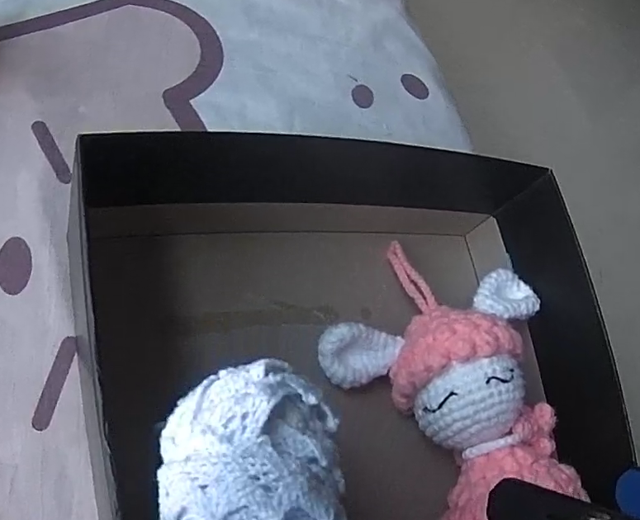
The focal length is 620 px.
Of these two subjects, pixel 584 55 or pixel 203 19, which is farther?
pixel 584 55

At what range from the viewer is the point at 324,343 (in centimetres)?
24.2

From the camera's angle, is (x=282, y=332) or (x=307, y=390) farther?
(x=282, y=332)

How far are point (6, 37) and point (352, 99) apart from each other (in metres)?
0.185

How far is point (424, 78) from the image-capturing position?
14.88 inches

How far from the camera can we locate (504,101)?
704 millimetres

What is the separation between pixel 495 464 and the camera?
0.217m

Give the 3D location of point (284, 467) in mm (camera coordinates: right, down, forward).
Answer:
(-7, 43, 124)

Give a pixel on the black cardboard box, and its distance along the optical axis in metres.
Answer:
(322, 177), 0.239 metres

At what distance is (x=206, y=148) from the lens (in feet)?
0.665

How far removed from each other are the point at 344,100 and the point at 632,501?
243 mm

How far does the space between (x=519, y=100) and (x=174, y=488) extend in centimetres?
70.6

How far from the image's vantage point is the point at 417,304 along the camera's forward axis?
26.5cm

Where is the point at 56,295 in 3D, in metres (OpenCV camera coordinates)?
(-0.101, 0.011, 0.223)

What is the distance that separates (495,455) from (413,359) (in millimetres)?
49

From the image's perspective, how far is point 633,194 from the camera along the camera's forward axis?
2.458ft

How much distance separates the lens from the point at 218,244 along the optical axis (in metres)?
0.256

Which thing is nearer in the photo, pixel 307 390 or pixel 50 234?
pixel 307 390
